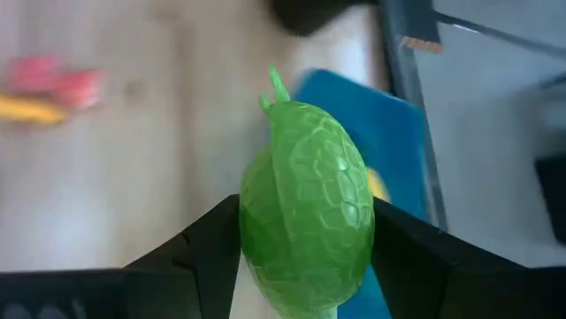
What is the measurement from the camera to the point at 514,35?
2.113 meters

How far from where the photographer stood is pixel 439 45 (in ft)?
5.735

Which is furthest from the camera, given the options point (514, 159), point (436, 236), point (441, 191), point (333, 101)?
point (514, 159)

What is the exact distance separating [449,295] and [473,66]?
2.270 metres

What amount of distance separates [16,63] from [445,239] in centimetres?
27.7

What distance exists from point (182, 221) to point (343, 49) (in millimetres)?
251

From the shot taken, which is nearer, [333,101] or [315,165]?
[315,165]

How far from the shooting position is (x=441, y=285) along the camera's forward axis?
0.063m

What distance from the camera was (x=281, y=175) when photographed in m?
0.078

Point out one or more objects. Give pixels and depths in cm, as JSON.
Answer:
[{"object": "fruit", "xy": [304, 231], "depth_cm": 7.7}, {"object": "tub", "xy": [371, 133], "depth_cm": 30.9}]

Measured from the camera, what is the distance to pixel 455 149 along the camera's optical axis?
1.659 m

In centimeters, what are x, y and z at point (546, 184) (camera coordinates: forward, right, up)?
(187.2, 175.0, -17.4)

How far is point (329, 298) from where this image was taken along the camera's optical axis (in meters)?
0.084

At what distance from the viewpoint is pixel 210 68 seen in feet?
0.852

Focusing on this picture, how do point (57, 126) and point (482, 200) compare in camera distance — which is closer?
point (57, 126)

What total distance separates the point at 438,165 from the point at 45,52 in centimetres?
172.5

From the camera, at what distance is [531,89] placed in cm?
207.2

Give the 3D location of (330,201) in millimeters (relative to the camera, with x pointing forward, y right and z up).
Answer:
(78, 13, -12)
